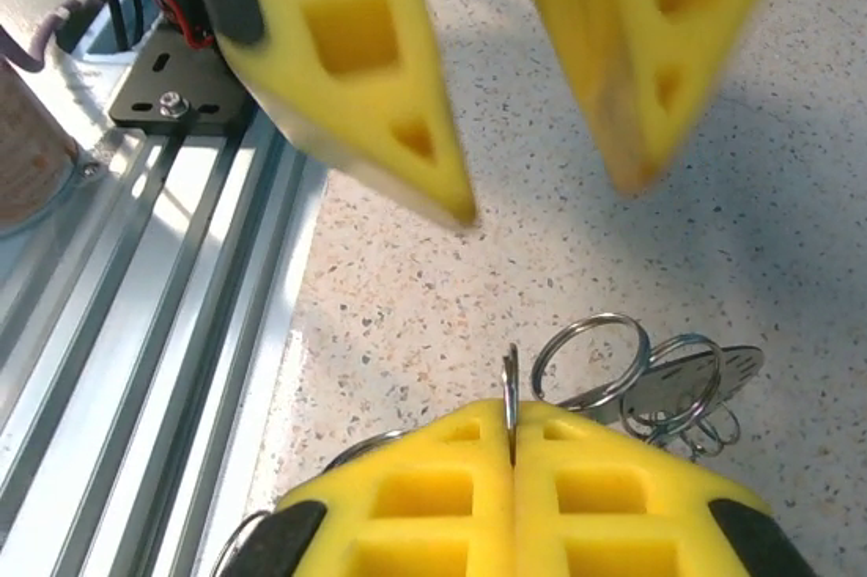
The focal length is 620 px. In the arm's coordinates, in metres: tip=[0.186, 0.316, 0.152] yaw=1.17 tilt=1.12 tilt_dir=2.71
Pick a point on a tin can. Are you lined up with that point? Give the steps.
Tin can: pixel (40, 153)
Going straight down, the gripper lands at: (491, 568)
Error right in the image ≈ -0.205 m
Error up in the image ≈ 0.156 m
Image right, in the arm's axes = (cos(yaw), sin(yaw)) = (cos(1.17), sin(1.17)) = (0.390, 0.921)
Image up, in the arm's axes = (-sin(yaw), cos(yaw)) = (-0.921, 0.390)
Move = error right * image right + error up * image up = -0.205 * (0.390, 0.921) + 0.156 * (-0.921, 0.390) = (-0.224, -0.128) m
New position = tip + move = (0.186, 0.316) + (-0.224, -0.128) = (-0.038, 0.188) m
Distance to move = sqrt((-0.224)^2 + (-0.128)^2) = 0.258 m
Lined up (within 0.02 m)? 0.258 >= 0.02, so no
